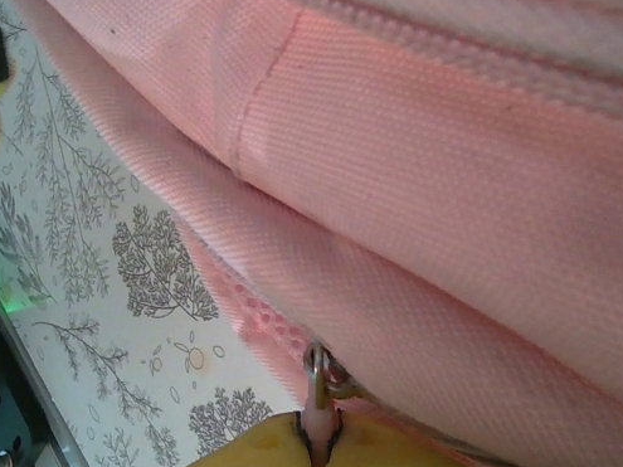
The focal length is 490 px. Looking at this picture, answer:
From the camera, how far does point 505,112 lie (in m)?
0.067

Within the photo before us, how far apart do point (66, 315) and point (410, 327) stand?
241mm

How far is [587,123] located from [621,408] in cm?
3.8

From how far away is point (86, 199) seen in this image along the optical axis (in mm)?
255

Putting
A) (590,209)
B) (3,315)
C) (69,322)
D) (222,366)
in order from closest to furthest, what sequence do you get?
(590,209) < (222,366) < (69,322) < (3,315)

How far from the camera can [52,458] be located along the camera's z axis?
0.269m

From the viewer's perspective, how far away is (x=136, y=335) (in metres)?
0.231

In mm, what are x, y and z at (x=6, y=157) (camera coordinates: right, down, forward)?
(-187, -46, 301)

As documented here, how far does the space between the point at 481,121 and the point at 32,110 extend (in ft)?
0.957

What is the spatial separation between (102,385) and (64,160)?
0.122 metres

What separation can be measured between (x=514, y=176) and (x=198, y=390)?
0.178 meters

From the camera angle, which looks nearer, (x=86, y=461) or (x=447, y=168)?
(x=447, y=168)

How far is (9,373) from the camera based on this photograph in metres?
0.282

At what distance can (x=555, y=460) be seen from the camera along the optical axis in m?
0.065

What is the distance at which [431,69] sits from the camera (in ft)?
0.234

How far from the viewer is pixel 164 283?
22.1 cm

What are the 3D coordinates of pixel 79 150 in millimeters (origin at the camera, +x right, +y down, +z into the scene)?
(-122, -44, 259)

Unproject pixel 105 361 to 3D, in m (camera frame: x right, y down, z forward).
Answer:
(-0.104, 0.065, 0.243)

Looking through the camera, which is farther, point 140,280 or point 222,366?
point 140,280

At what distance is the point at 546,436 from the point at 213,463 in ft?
0.155

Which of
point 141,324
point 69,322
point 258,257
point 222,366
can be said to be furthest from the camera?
point 69,322

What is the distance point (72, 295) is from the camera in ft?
0.854

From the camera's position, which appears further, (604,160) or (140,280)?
(140,280)
